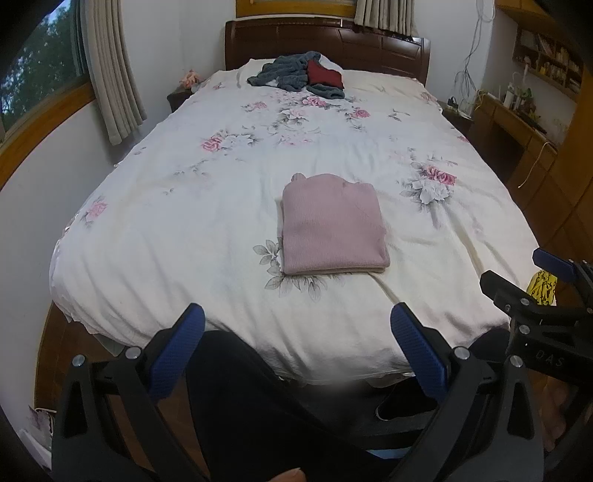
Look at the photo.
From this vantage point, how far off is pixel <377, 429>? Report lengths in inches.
23.8 in
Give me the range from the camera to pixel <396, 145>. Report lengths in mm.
803 mm
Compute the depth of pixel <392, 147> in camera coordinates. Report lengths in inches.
31.4 in
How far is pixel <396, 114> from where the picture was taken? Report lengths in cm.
102.3 cm
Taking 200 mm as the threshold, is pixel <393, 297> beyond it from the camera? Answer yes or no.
Yes
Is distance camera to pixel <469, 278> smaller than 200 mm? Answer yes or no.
No
